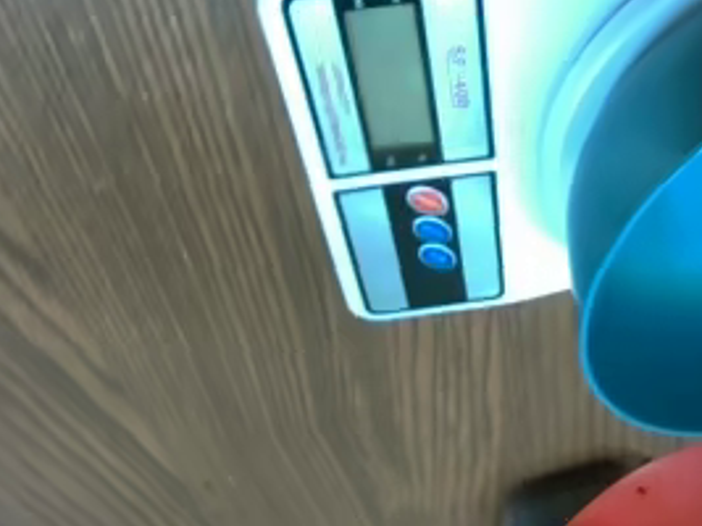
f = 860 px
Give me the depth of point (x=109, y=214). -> 31.4 centimetres
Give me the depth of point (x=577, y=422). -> 46.1 centimetres
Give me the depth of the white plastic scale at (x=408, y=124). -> 27.8 centimetres
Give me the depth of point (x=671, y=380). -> 28.8 centimetres
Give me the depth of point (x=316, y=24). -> 25.2 centimetres
